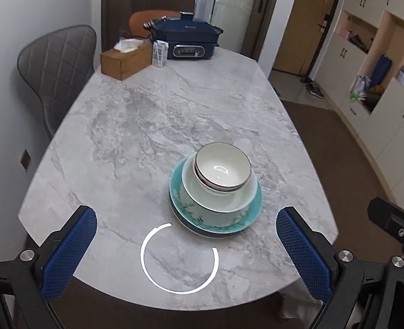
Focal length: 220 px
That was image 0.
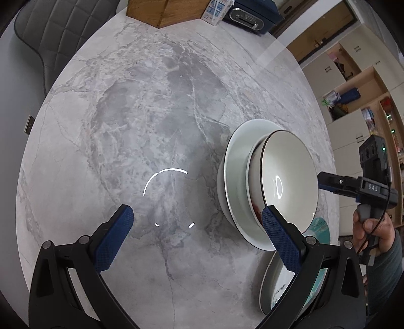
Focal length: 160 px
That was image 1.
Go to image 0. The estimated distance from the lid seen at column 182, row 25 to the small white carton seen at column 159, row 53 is 18.6 cm.
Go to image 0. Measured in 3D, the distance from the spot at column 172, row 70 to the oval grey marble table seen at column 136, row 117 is 35.9 cm.
